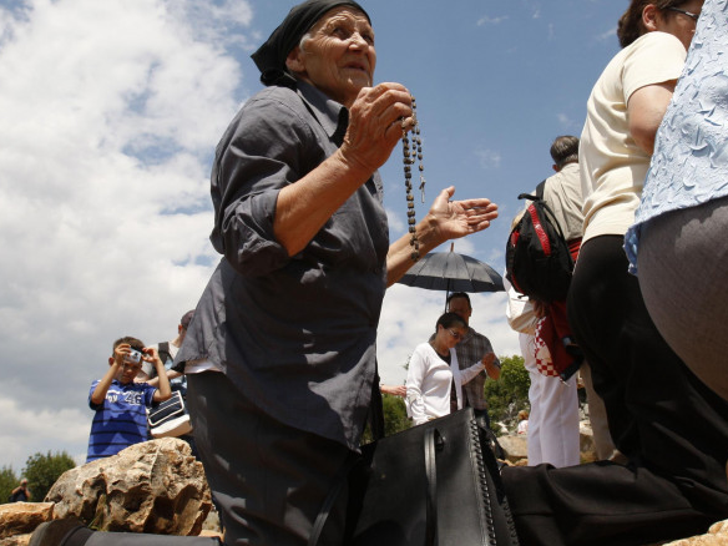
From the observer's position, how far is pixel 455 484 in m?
2.15

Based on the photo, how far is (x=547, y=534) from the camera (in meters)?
2.54

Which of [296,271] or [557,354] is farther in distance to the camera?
[557,354]

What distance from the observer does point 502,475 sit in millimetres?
2692

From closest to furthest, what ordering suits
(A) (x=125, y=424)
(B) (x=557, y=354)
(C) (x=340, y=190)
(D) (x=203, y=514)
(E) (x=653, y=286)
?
(E) (x=653, y=286) → (C) (x=340, y=190) → (B) (x=557, y=354) → (D) (x=203, y=514) → (A) (x=125, y=424)

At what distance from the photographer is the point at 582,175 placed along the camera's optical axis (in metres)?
3.09

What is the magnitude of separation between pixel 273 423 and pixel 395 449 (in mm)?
391

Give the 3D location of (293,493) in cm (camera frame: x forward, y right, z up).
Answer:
(217, -21, -64)

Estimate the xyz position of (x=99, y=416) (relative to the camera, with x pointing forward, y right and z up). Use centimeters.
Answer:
(634, -227, -123)

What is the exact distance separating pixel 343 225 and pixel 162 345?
574 centimetres

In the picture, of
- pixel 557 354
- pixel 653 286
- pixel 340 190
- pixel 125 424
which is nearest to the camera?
pixel 653 286

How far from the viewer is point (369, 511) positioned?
2.24 meters

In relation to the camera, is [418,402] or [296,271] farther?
[418,402]

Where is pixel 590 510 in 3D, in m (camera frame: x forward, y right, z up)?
(2.49, 0.75, -0.79)

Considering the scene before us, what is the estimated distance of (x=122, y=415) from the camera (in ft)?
20.9

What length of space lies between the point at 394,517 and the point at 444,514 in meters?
0.16

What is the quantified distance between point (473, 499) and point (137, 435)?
4926 mm

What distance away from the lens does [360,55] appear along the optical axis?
2738 mm

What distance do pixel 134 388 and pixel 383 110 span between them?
17.1ft

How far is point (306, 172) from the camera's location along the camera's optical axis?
2.49 metres

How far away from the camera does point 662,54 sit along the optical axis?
8.70ft

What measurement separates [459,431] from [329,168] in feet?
2.89

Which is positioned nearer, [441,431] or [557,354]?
[441,431]
